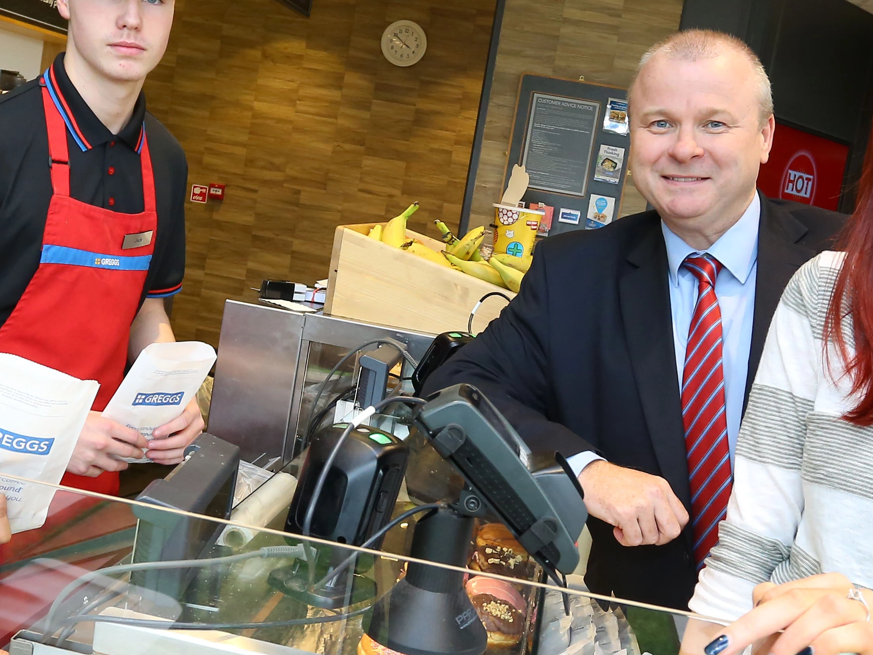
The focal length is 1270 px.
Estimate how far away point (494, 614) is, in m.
0.94
